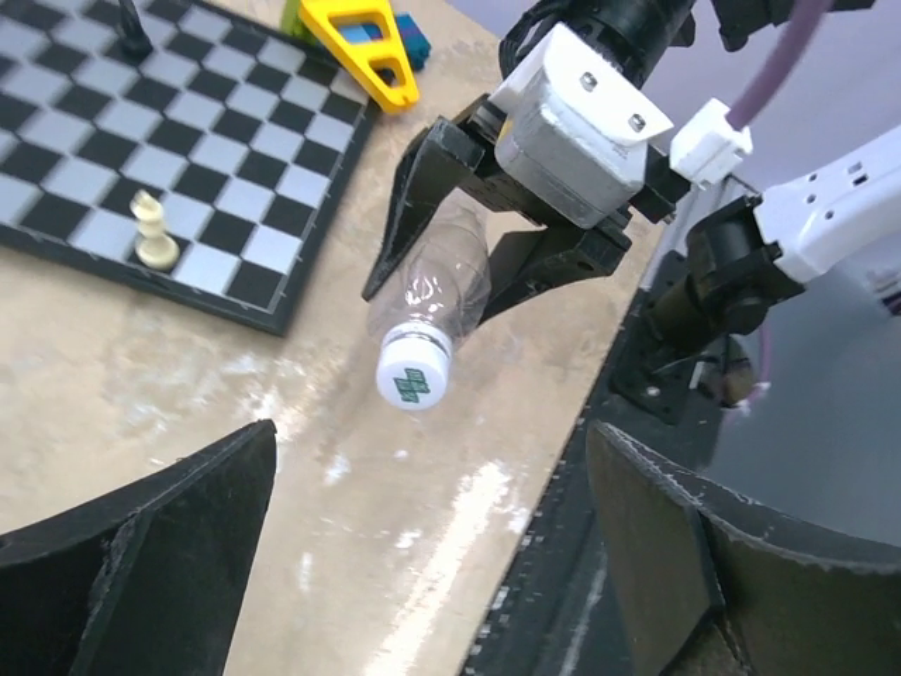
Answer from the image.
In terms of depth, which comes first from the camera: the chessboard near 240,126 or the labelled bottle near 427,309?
Going with the labelled bottle.
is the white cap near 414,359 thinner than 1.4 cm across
no
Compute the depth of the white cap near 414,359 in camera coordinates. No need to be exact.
Somewhere near 22 cm.
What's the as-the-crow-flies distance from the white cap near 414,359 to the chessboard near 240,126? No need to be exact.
Roughly 36 cm.
